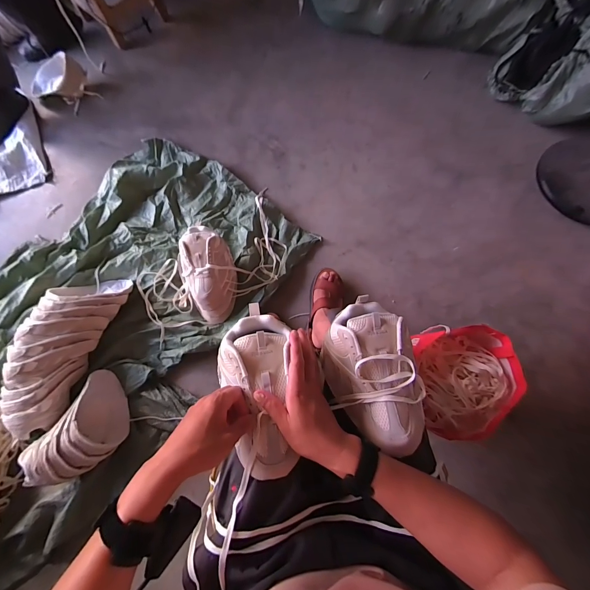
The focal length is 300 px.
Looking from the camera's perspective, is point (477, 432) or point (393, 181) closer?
point (477, 432)

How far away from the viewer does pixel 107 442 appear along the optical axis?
80.7cm

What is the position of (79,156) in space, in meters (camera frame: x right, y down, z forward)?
(-0.820, -0.526, 1.143)

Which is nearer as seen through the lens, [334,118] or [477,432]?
[477,432]

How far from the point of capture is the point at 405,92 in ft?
4.249

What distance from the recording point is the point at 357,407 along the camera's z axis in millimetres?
448

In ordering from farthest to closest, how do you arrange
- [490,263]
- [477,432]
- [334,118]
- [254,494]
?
[334,118]
[490,263]
[477,432]
[254,494]

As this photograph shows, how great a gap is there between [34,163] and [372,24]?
142.9 cm

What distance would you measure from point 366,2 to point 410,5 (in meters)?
0.176

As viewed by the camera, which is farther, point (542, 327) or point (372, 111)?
point (372, 111)

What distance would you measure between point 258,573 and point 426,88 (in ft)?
5.530

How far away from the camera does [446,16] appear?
1.184m

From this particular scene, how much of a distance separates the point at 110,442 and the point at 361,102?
151.3cm

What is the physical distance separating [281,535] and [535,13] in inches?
71.25

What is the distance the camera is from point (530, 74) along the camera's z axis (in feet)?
3.891

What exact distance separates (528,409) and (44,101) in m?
2.139

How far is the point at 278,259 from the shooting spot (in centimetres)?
102.5

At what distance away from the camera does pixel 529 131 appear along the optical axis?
125.4cm

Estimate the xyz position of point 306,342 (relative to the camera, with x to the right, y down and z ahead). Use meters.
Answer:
(0.017, 0.071, 0.455)

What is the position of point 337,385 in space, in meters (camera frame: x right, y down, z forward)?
(0.067, 0.142, 0.472)

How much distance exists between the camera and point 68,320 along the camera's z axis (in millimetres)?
829

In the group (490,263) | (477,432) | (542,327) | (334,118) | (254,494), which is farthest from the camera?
(334,118)

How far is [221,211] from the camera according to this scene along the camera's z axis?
1.071 metres
